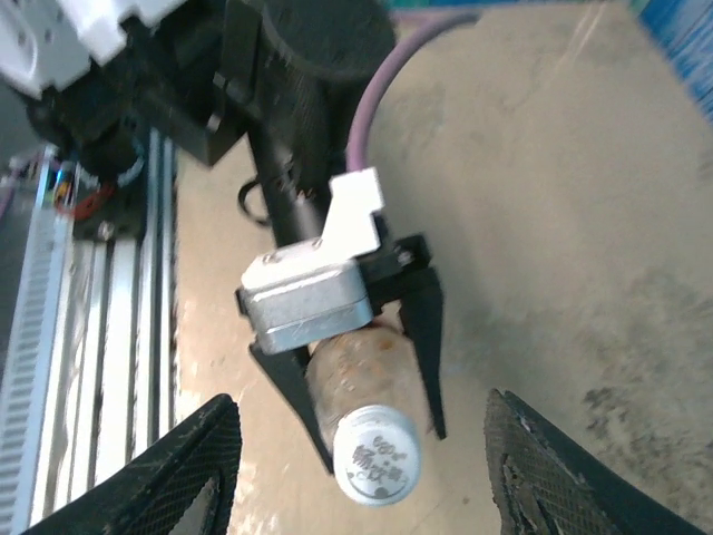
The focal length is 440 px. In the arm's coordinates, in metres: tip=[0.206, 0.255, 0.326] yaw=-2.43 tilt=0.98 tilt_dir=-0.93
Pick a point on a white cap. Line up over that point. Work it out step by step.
White cap: at (377, 448)
Going straight down, the gripper lands at: (348, 440)
Error right in the picture ≈ 0.009 m
Error up in the picture ≈ -0.003 m
Picture right, in the arm's axes = (cos(yaw), sin(yaw)) = (cos(-2.43), sin(-2.43)) = (-0.757, -0.653)
Picture up, in the arm's axes = (-sin(yaw), cos(yaw)) = (0.653, -0.757)
Move = error right × picture right + error up × picture up = 0.009 × (-0.757, -0.653) + (-0.003) × (0.653, -0.757) = (-0.009, -0.004) m
Goal = tip + move = (0.206, 0.255) + (-0.009, -0.004) = (0.197, 0.251) m
Distance to move = √((-0.009)² + (-0.004)²) = 0.010 m
Lined up before the move (within 0.02 m)? 0.010 < 0.02, so yes
